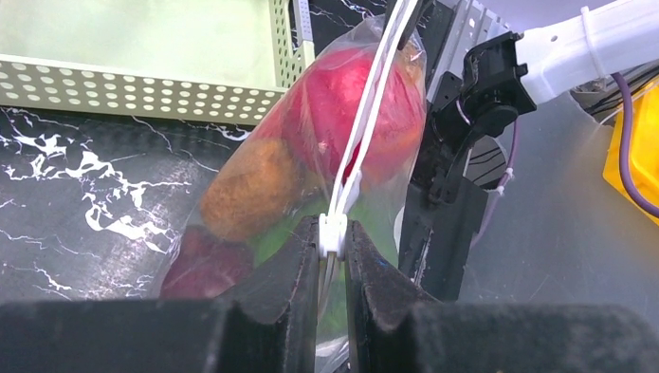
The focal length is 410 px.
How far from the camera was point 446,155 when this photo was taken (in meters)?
0.519

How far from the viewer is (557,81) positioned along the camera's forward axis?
0.398 metres

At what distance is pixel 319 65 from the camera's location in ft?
0.676

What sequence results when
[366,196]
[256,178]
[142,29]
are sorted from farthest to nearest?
[142,29] > [256,178] > [366,196]

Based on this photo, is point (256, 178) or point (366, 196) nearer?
point (366, 196)

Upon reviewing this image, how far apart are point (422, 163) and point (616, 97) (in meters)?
0.432

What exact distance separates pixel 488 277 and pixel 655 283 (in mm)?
324

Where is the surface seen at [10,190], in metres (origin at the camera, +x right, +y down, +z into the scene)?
(-0.260, 0.003, 0.337)

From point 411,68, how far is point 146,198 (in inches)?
11.01

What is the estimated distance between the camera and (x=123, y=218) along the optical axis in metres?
0.361

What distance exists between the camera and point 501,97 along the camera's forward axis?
0.426m

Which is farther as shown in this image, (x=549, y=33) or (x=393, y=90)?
(x=549, y=33)

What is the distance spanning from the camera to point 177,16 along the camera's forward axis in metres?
0.454

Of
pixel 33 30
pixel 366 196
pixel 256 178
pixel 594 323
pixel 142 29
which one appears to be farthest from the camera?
pixel 142 29

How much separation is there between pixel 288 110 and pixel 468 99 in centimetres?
29.1

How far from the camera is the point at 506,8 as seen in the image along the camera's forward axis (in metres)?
0.678

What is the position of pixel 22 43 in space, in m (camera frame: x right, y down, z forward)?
(-0.285, -0.133, 0.379)

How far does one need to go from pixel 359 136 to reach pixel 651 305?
65.5 cm

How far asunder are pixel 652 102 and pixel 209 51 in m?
0.825

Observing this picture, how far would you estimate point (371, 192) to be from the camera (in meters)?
0.188

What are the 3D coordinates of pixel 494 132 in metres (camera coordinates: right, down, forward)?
(0.189, -0.062, 0.463)

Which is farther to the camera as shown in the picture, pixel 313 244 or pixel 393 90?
pixel 393 90

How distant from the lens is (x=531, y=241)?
0.537 metres
